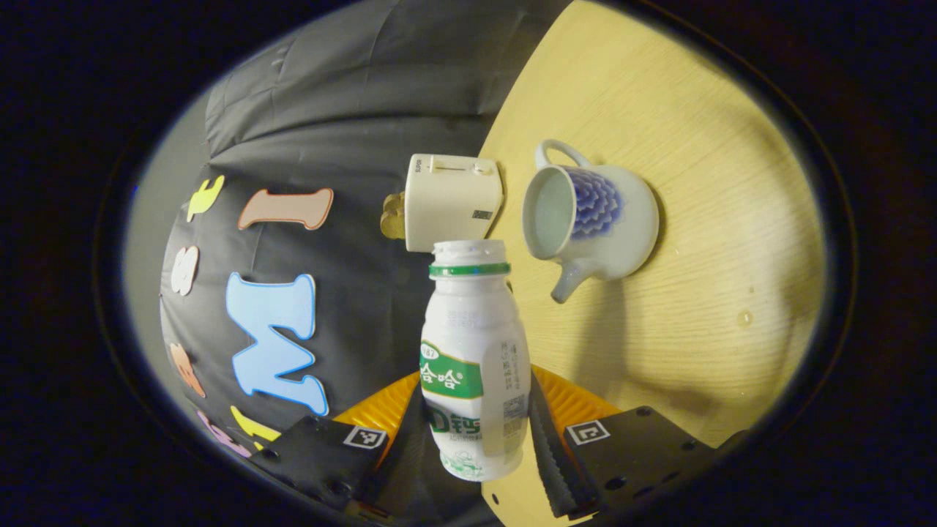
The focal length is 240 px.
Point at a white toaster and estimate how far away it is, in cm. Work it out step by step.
Pixel: (450, 201)
Opposite edges: (404, 202), (501, 206)
Apparent size = sqrt((501 - 404)^2 + (206 - 202)^2) = 97 px
Physical size: about 16.4 cm
Depth = focal length * physical size / apparent size = 240 * 16.4 / 97 = 40.6 cm
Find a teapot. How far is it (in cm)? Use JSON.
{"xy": [594, 219], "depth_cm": 11.9}
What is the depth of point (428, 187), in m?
0.356
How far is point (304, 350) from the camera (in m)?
0.398
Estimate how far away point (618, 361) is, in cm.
15.6
